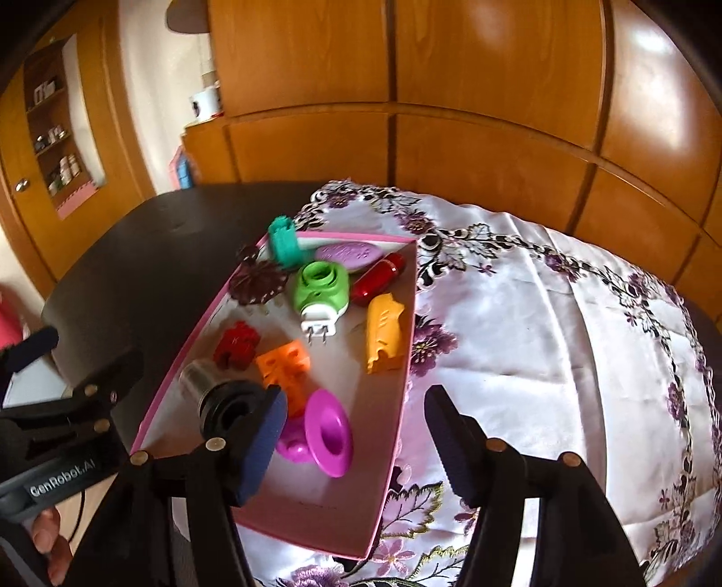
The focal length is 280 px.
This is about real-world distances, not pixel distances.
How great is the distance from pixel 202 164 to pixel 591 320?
917mm

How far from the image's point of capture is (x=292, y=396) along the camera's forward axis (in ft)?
0.620

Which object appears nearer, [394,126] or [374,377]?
[374,377]

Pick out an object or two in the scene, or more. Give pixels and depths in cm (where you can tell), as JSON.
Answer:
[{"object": "white flowered cloth", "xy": [564, 339], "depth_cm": 23.9}, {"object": "pink tray", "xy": [316, 510], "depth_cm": 15.2}, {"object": "orange block", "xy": [284, 361], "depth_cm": 21.0}, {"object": "black-capped clear cylinder", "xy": [226, 402]}]

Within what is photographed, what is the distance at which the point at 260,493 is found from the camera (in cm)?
15.9

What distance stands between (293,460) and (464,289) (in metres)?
0.238

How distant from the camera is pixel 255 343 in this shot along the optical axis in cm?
24.6

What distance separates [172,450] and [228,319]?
0.479 feet

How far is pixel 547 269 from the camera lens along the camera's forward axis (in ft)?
1.033

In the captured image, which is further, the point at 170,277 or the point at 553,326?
the point at 170,277

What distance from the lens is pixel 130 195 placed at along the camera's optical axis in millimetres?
1217

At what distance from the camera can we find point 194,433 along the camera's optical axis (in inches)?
7.45

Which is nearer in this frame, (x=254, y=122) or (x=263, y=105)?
(x=263, y=105)

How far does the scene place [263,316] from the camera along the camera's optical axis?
27.2cm

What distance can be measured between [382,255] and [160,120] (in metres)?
1.641

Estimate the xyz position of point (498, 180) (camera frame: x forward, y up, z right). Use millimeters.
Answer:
(418, 247, 264)

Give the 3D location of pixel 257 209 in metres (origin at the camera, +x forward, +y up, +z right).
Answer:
(0.459, 0.193, -0.179)

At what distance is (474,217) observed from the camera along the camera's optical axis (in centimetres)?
38.9
